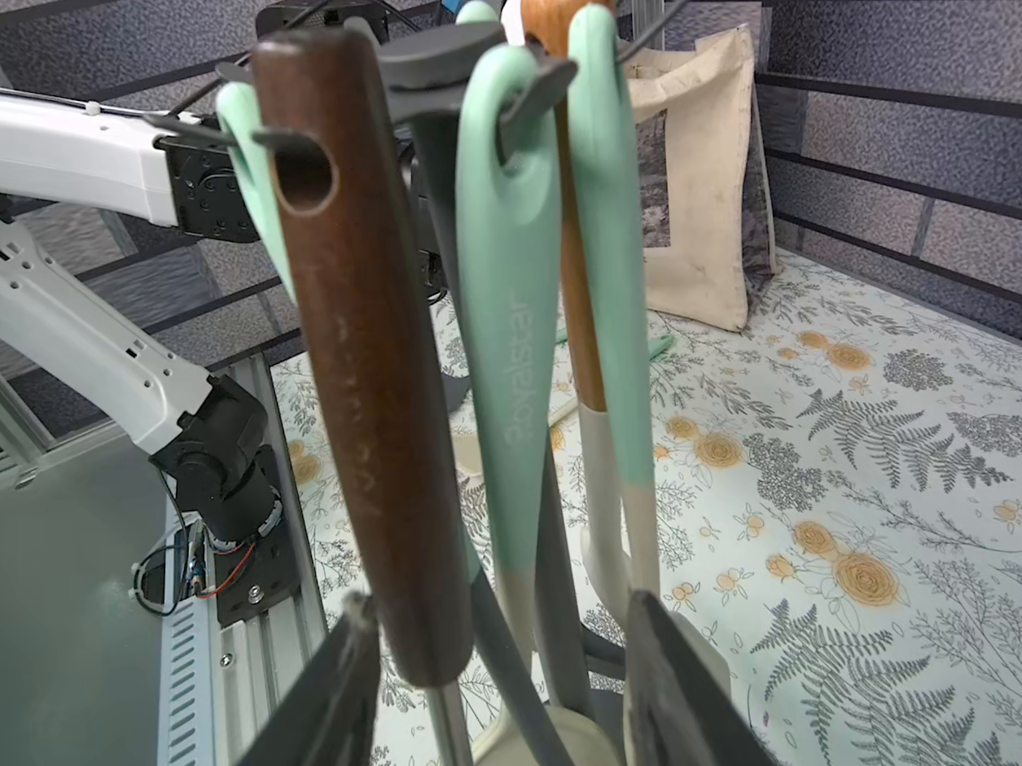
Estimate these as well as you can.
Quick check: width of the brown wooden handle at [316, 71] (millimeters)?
about 20 mm

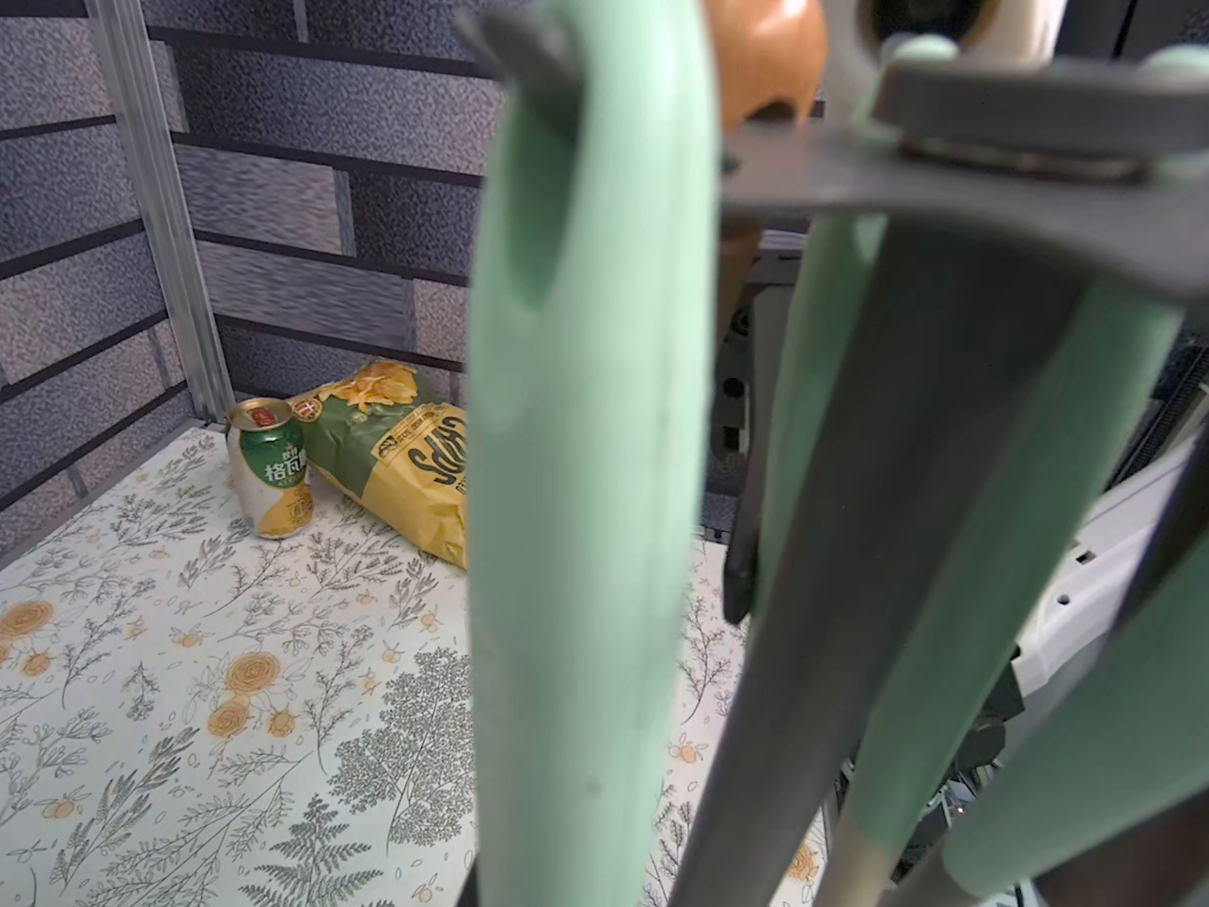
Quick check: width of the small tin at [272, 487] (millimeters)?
about 65 mm

